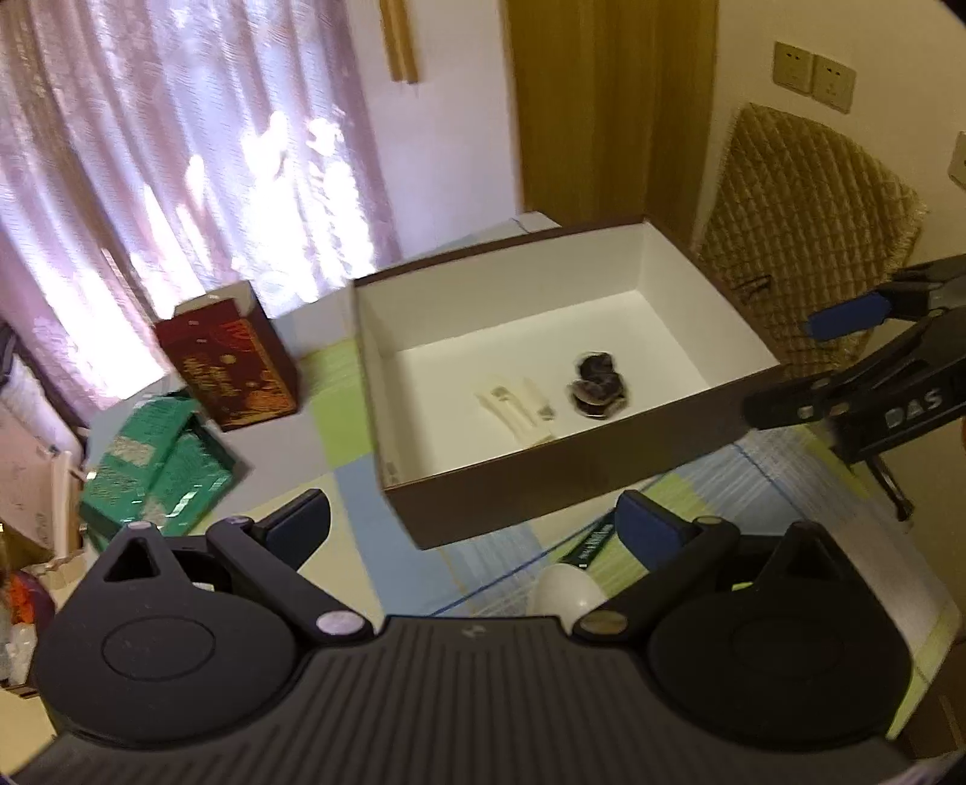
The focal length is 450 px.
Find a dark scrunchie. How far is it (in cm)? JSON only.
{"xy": [593, 394], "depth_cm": 42.2}
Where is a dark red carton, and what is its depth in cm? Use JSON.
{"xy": [231, 361], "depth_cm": 40.3}
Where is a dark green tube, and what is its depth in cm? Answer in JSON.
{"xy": [593, 543], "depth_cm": 35.5}
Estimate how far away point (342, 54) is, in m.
1.002
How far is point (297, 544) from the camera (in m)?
0.109
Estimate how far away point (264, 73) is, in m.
0.941
